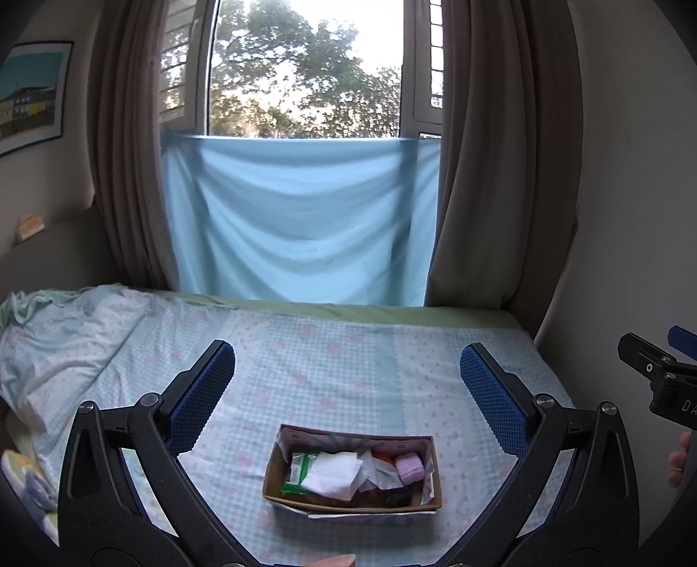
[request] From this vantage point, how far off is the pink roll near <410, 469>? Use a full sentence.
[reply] The estimated depth of the pink roll near <410, 469> from the camera is 42.0 cm.
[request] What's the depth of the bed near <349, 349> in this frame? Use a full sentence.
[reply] In this image, the depth of the bed near <349, 349> is roughly 81.3 cm.
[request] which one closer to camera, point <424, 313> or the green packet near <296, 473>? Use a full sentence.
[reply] From the camera's viewpoint, the closer of point <424, 313> and the green packet near <296, 473> is the green packet near <296, 473>.
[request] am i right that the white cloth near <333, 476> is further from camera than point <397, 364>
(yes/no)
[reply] No.
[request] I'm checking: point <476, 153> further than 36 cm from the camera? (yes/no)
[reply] Yes.
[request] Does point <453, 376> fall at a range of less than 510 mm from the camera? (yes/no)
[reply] No.
